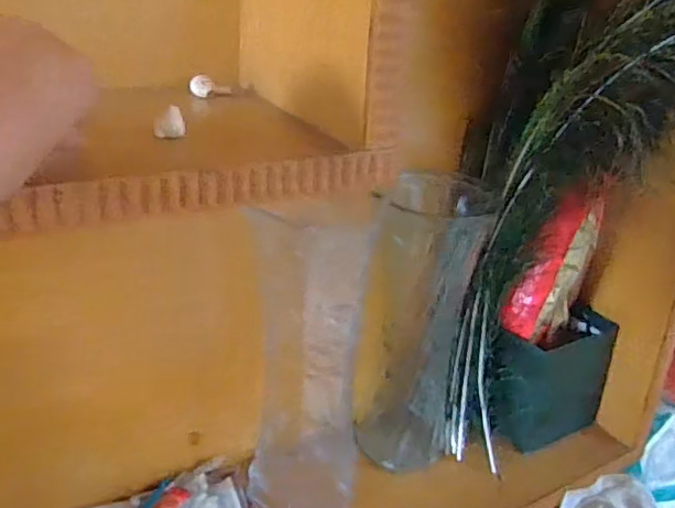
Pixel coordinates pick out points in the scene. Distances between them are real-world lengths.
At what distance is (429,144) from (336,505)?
13.92 inches

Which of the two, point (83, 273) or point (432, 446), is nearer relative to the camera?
point (83, 273)

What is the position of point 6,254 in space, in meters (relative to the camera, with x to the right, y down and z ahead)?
(-0.275, -0.002, 0.558)

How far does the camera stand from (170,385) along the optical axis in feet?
2.025

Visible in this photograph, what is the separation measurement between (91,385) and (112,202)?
353 millimetres

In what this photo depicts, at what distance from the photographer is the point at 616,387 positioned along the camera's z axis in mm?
679

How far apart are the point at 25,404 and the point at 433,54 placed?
0.487 meters

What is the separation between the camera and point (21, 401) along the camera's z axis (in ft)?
1.870

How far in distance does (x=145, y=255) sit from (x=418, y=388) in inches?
11.43

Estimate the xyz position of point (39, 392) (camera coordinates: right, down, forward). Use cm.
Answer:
(-25.4, 11.7, 57.8)

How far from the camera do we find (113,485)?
1.952ft

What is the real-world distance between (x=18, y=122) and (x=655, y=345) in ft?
1.969

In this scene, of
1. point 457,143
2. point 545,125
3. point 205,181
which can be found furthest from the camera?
point 457,143

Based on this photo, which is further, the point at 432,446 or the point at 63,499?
the point at 432,446

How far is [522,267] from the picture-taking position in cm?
62.8

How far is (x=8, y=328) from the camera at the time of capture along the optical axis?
0.567 metres

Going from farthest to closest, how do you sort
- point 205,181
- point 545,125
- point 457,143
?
point 457,143 → point 545,125 → point 205,181

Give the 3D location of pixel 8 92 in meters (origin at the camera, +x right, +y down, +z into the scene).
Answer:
(-0.115, -0.058, 0.233)

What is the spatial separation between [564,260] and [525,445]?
0.208 m

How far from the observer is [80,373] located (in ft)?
1.951

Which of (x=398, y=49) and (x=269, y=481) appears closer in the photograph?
(x=398, y=49)

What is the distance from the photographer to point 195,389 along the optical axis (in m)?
0.619

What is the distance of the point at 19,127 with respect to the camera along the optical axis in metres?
0.241
